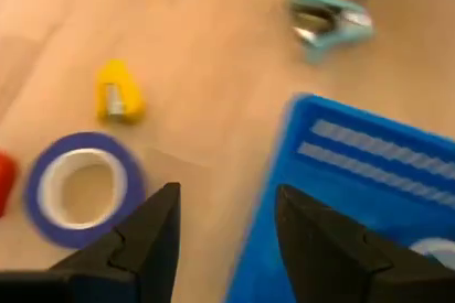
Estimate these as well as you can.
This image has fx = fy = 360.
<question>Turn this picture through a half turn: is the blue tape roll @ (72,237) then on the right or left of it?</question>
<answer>Right</answer>
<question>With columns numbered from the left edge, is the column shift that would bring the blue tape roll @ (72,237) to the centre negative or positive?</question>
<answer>Positive</answer>
